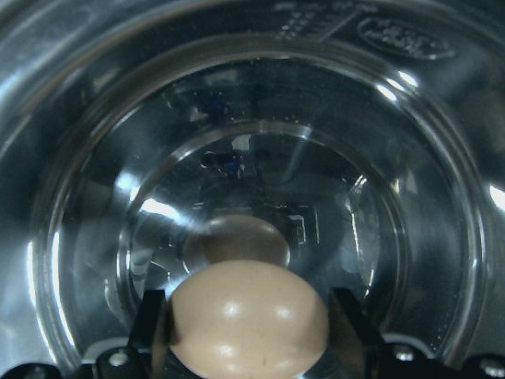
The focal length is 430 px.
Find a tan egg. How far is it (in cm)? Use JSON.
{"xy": [250, 321], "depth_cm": 14.0}
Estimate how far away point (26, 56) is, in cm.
10.7
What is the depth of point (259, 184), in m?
0.199
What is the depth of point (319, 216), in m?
0.197
